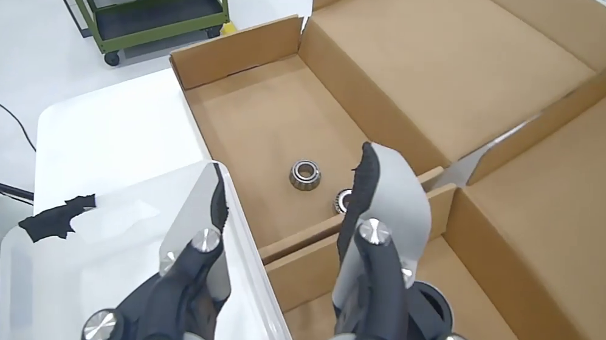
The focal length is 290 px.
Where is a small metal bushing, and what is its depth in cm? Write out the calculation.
Pixel: (304, 174)
Opposite edges: (305, 159), (305, 190)
Apparent span = 190 - 159 = 31 px
Actual span ≈ 3.8 cm
Distance from the camera = focal length · actual span / apparent span = 290 · 3.8 / 31 = 35.5 cm
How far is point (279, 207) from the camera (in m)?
0.34
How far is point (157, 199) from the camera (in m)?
0.28
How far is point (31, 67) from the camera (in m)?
1.48
